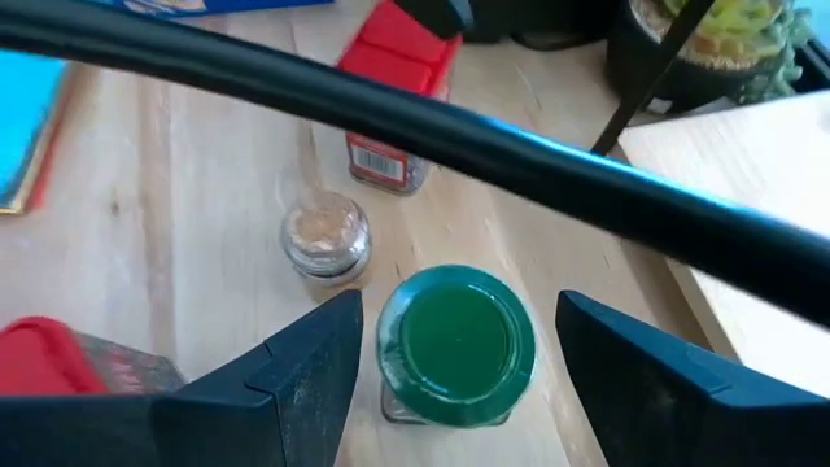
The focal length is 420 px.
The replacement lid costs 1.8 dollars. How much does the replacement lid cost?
1.8 dollars
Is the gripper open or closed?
The gripper is open.
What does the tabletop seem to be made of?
It seems to be made of light-coloured wood.
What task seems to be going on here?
The gripper seems to be about to pick up the container with the green lid.
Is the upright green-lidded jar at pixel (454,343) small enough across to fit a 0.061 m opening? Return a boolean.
True
